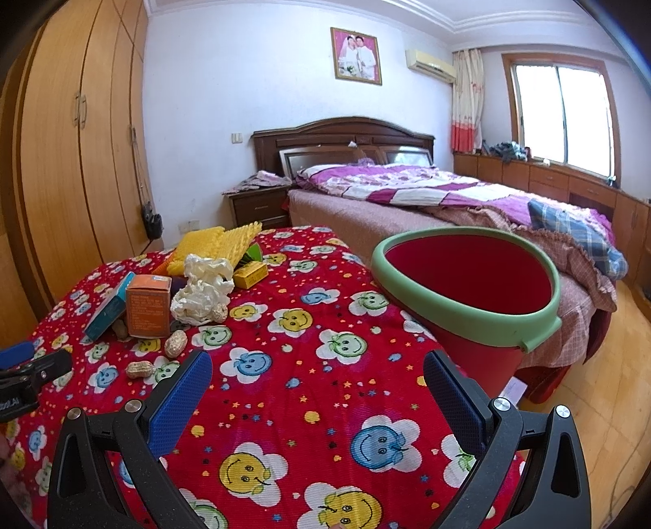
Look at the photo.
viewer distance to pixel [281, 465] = 104 mm
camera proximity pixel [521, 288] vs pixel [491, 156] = pixel [521, 288]
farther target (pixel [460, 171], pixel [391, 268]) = pixel [460, 171]
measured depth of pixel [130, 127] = 1055 mm
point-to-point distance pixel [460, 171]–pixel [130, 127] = 3603 mm
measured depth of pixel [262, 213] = 1771 mm
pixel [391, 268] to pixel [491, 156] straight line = 3237 mm
